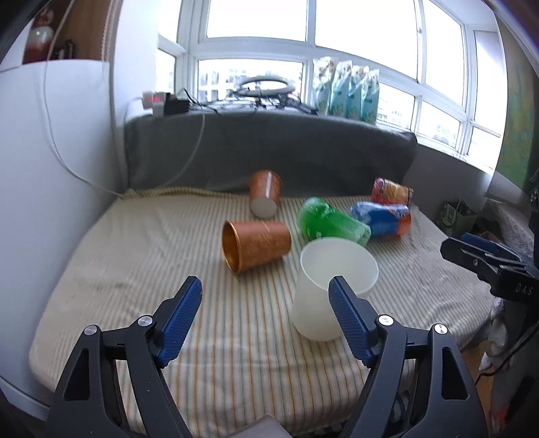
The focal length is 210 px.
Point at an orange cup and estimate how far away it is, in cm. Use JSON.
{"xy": [249, 244], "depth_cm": 26.1}
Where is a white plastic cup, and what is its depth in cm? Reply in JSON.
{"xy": [326, 257], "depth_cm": 21.1}
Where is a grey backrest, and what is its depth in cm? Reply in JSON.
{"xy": [319, 155], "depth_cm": 50.6}
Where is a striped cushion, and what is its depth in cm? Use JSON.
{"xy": [244, 365], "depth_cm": 17.5}
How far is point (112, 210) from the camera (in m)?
0.404
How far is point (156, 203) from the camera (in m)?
0.440
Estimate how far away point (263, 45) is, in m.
0.869
